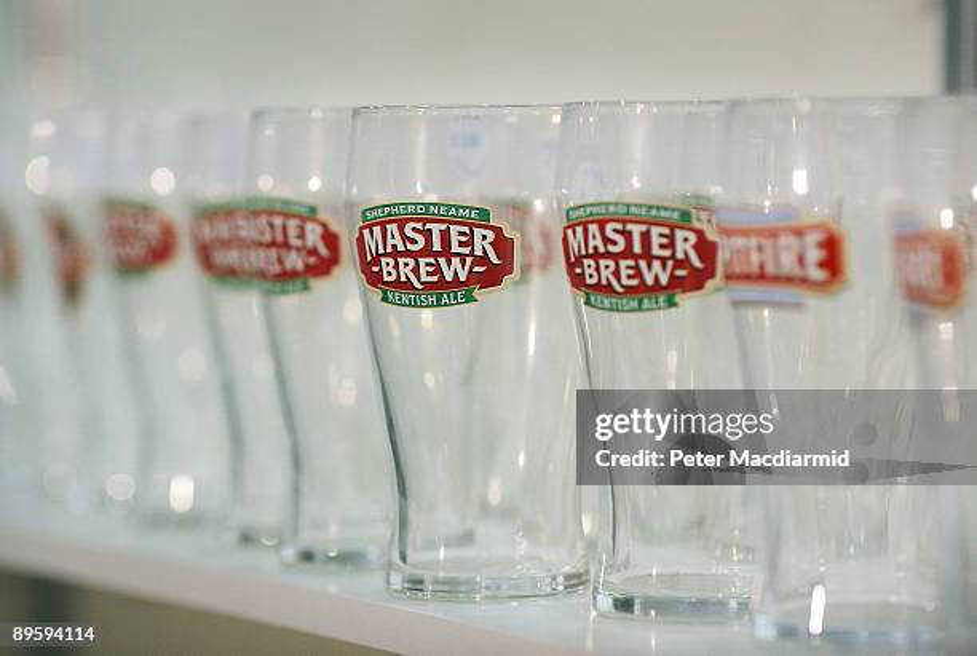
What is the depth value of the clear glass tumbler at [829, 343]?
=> 31.1 inches
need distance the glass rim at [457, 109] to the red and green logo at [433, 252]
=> 2.1 inches
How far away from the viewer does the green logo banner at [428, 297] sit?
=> 34.2 inches
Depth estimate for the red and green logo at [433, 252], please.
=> 33.7 inches
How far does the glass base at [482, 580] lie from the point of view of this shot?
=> 34.7 inches
